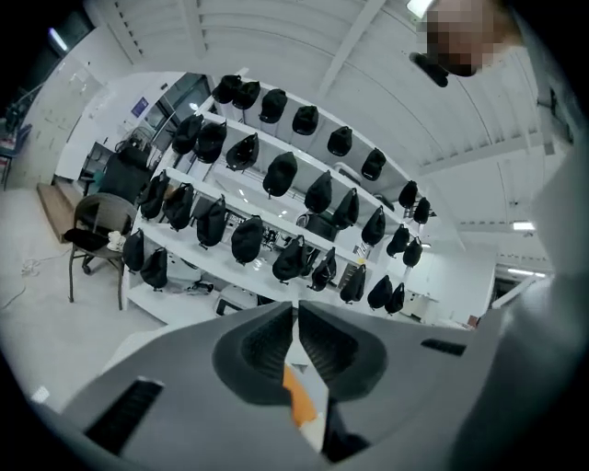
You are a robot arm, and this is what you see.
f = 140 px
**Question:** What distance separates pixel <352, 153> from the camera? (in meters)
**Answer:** Pixel <352, 153> sits about 1.038m away.

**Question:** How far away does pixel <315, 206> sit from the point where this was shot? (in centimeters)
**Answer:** I'd say 75.9cm.

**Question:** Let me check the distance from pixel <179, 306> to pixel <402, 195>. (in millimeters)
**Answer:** The distance is about 1896mm.

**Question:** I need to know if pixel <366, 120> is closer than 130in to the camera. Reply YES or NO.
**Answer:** YES.

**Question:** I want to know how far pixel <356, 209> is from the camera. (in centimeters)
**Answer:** The depth is 76.9cm.

